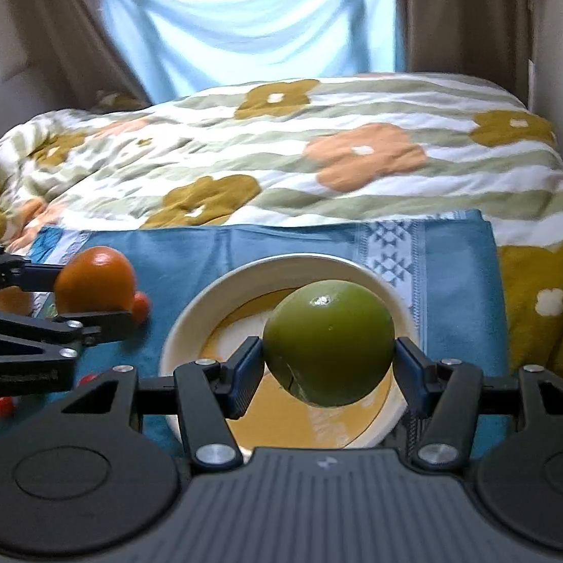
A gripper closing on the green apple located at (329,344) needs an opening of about 47 millimetres.
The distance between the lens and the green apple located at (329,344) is 122 millimetres.
